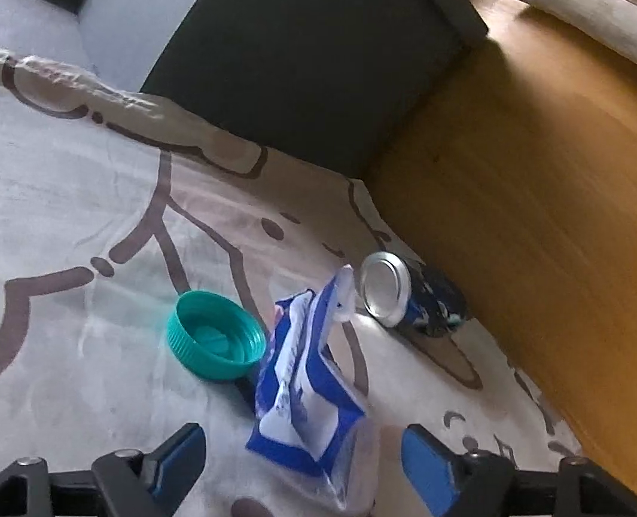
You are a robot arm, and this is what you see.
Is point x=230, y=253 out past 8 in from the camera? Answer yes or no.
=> yes
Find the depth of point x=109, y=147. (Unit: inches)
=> Close to 12.6 in.
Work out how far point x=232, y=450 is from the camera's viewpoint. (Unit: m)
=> Point x=232, y=450 sits about 0.172 m away.
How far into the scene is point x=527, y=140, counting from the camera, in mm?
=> Maybe 520 mm.
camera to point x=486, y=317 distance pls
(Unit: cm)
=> It's about 52.1 cm away.
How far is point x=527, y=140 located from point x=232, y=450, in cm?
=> My estimate is 52.0 cm.
